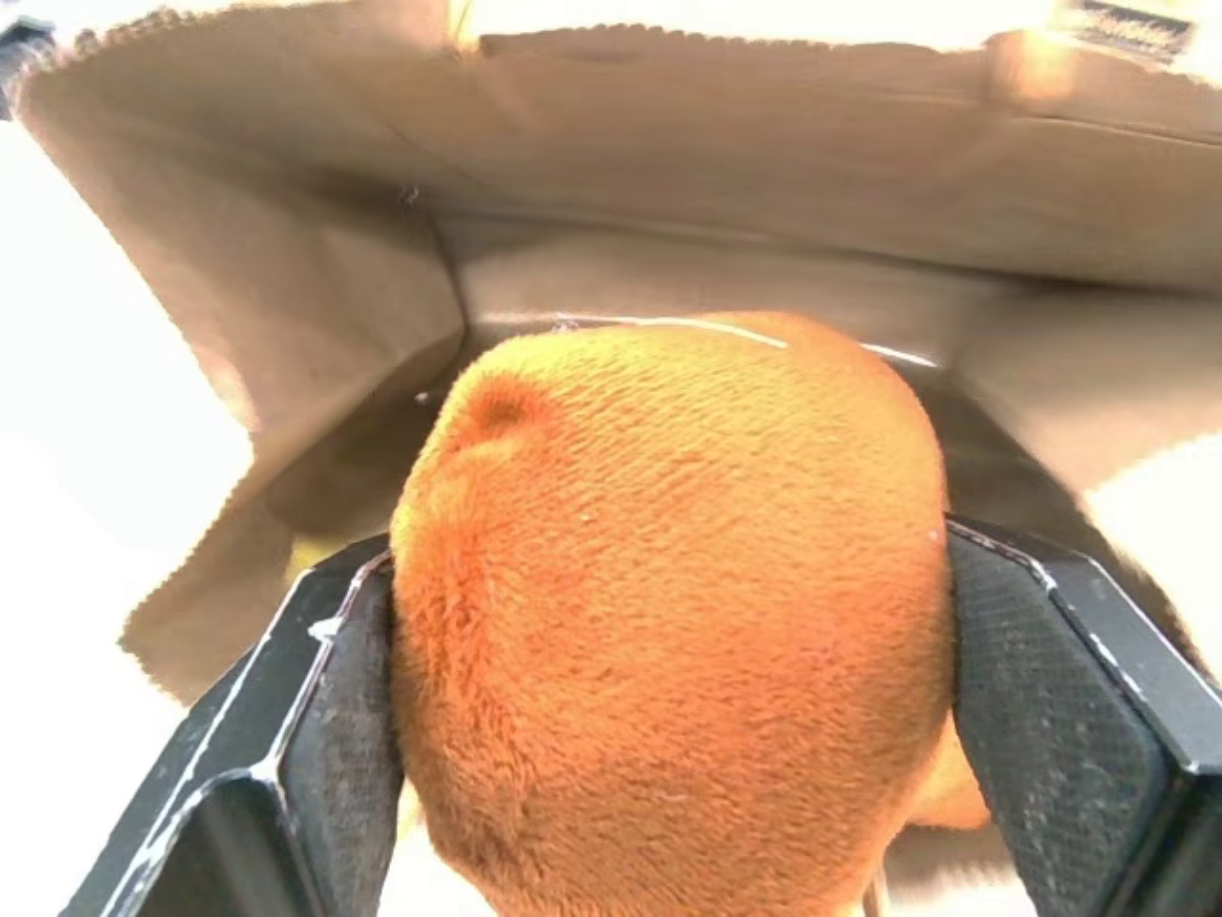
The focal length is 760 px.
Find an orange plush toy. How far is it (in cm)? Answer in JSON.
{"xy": [671, 610], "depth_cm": 7.7}
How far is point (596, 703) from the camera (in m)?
0.075
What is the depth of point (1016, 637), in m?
0.074
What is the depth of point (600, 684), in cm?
7.6
